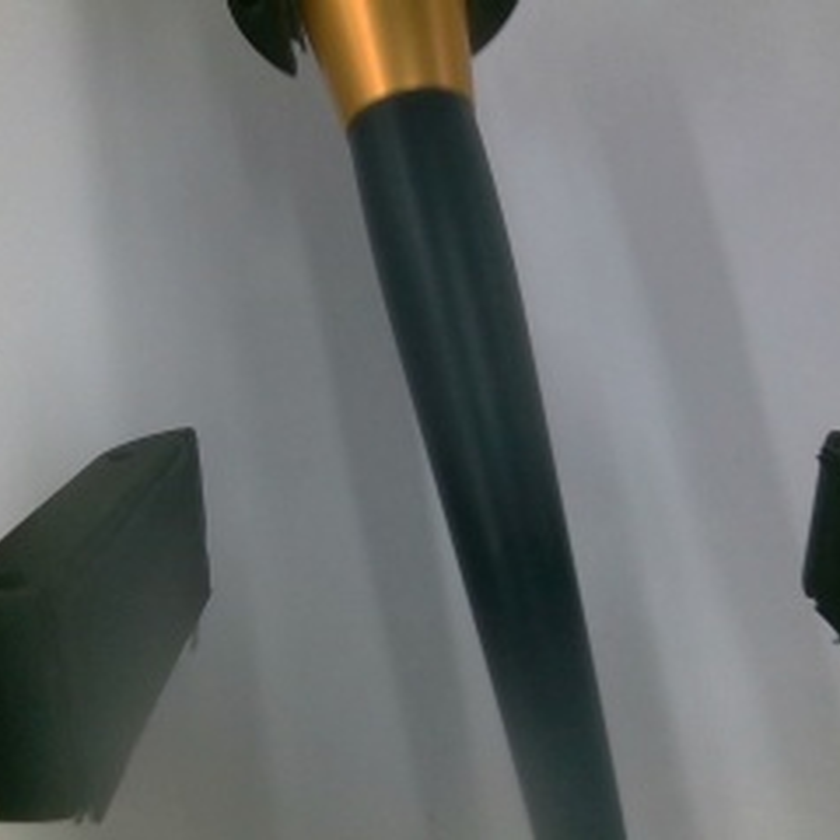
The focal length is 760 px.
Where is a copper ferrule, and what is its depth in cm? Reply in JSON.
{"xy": [390, 43], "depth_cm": 9.2}
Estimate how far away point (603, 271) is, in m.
0.180
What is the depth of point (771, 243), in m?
0.176
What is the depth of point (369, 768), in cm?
17.0
